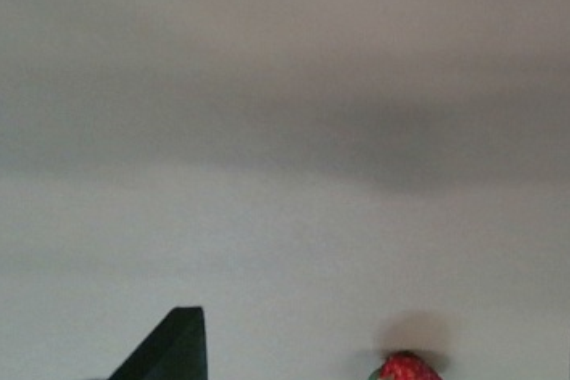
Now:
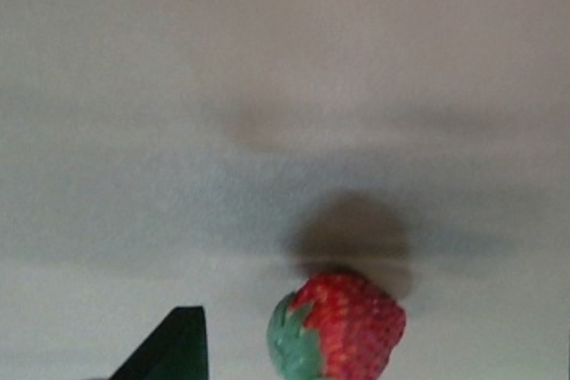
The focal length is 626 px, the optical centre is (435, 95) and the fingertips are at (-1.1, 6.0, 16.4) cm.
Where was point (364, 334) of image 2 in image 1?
out of view
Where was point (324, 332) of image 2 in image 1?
out of view
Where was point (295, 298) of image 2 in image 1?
[381, 373]
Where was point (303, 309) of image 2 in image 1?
[387, 379]
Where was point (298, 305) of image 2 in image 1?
[384, 376]
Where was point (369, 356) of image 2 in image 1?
out of view
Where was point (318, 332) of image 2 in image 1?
out of view
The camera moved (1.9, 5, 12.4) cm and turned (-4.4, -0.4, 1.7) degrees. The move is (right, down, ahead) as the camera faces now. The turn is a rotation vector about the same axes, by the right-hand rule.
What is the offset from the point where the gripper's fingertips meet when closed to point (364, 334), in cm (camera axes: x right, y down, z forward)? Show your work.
In image 1: out of view, so can't triangulate
Depth ~ 16.7 cm
Right of the camera = (x - centre x) * depth / focal length = (364 - 435) * 16.7 / 626 = -1.9 cm
Down from the camera = (y - centre y) * depth / focal length = (334 - 95) * 16.7 / 626 = 6.4 cm
Offset = (right, down, depth) - fingertips = (-1.9, 6.4, 16.7) - (-1.1, 6.0, 16.4) = (-0.8, 0.4, 0.3) cm
Would closing now pinch that exact spot? yes
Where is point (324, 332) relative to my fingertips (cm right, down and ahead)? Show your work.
In image 1: out of view, so can't triangulate
Depth ~ 16.2 cm
Right of the camera = (x - centre x) * depth / focal length = (324 - 435) * 16.2 / 626 = -2.9 cm
Down from the camera = (y - centre y) * depth / focal length = (332 - 95) * 16.2 / 626 = 6.1 cm
Offset = (right, down, depth) - fingertips = (-2.9, 6.1, 16.2) - (-1.1, 6.0, 16.4) = (-1.8, 0.1, -0.2) cm
Would closing now pinch that exact spot? yes
